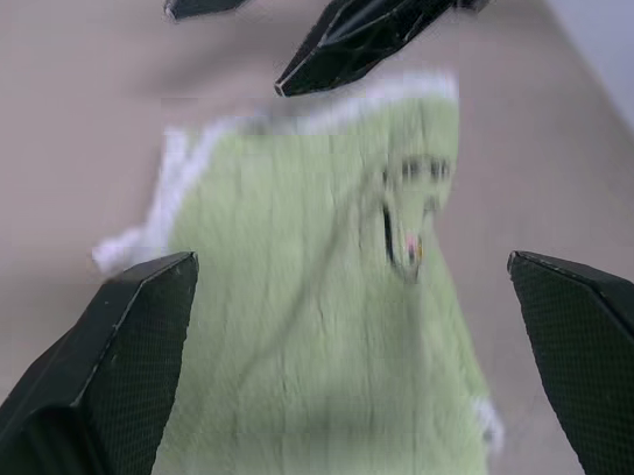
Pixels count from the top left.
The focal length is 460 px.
Q1. For this image, determine the depth of pixel <428, 155>. Roughly is fine. Say it as you would aloud.
A1. Nine inches.

Q2. What depth would a depth sensor at the camera report for pixel <358, 128>? Roughly is fine. Say it as you would aloud.
A2. Nine inches.

Q3. From this vantage point, how far off is pixel <388, 189>? Roughly is fine. Say it as you would aloud.
A3. Eight inches.

Q4. Of pixel <91, 267> and pixel <277, 150>, which has the smaller depth?
A4. Pixel <91, 267>.

